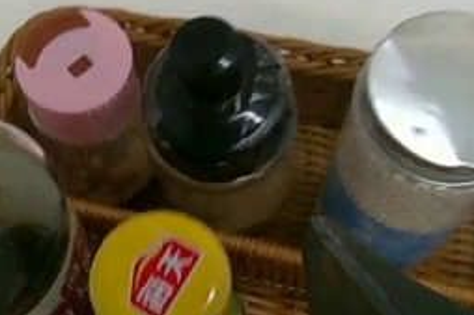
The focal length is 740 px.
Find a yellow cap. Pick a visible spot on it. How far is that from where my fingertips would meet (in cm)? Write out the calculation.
Where the fingertips would meet: pixel (155, 239), depth: about 14.9 cm
Yellow cap: pixel (163, 269), depth: about 16.8 cm
Forward = object depth - fingertip depth = 16.8 - 14.9 = 1.9 cm
Right of the fingertips: about 0.1 cm
Down from the fingertips: about 0.9 cm
Distance = sqrt(forward^2 + right^2 + down^2) = sqrt(1.9^2 + 0.1^2 + 0.9^2) = 2.1 cm
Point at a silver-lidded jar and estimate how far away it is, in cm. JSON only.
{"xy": [448, 114], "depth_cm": 22.6}
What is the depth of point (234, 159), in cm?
27.4
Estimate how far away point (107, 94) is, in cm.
28.3
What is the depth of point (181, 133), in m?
0.273
